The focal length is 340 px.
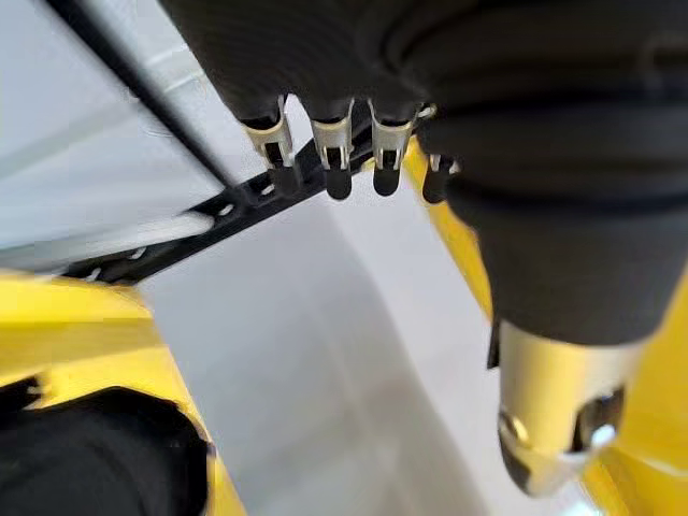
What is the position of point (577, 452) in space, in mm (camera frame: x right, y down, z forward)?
(49, 38, 73)

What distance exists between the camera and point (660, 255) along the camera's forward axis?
0.161ft

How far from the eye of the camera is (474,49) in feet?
0.16

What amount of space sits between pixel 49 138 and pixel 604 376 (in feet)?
1.14

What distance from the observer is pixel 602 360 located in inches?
2.40

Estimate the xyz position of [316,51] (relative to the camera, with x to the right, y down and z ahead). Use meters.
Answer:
(-0.007, -0.046, 0.068)

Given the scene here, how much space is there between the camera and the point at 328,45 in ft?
0.22

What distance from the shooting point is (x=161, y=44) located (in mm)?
223

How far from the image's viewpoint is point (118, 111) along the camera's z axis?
0.829 feet

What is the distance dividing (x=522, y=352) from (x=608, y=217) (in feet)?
0.10

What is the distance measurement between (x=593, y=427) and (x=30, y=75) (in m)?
0.32

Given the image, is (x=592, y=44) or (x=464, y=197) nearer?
(x=592, y=44)

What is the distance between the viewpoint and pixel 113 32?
205 mm

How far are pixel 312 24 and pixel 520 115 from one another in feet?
0.14

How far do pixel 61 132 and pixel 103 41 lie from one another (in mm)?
83

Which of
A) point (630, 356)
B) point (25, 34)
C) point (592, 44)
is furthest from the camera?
point (25, 34)

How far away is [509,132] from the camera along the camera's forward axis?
49 millimetres

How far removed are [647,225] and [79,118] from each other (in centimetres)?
32.8

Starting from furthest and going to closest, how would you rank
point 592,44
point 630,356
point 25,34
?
point 25,34 > point 630,356 > point 592,44

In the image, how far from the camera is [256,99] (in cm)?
9.3

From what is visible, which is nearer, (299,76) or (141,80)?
(299,76)

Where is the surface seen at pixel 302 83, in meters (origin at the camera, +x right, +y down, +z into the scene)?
(-0.011, -0.046, 0.079)

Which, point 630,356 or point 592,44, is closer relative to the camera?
point 592,44
